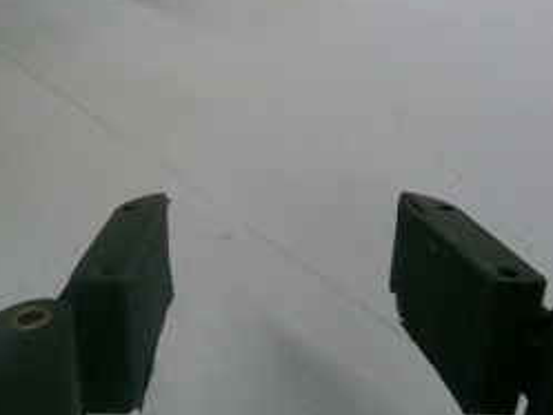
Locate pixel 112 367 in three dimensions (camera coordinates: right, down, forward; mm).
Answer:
(-26, 25, 73)

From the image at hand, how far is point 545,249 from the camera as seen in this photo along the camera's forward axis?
16.8 centimetres

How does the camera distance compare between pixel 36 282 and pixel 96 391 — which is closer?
pixel 96 391

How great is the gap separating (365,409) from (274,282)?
45 mm

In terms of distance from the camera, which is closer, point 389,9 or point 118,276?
point 118,276

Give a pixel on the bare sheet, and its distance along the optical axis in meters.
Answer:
(280, 238), 0.165 meters

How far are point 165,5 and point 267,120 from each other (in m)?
0.110

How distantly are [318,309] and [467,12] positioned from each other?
20.0cm

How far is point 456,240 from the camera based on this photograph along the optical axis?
8.3 cm

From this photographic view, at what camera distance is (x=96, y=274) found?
7.2 centimetres

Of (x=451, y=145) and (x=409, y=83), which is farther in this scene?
(x=409, y=83)

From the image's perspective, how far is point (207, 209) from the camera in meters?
0.171

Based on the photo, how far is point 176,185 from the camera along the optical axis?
177 millimetres

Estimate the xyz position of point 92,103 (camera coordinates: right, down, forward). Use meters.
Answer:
(-0.081, -0.046, 0.204)

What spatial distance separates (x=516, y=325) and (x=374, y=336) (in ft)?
0.240

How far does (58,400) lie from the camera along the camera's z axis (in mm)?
53

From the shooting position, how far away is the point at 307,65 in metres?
0.228

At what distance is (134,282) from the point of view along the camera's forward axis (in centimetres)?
7.4
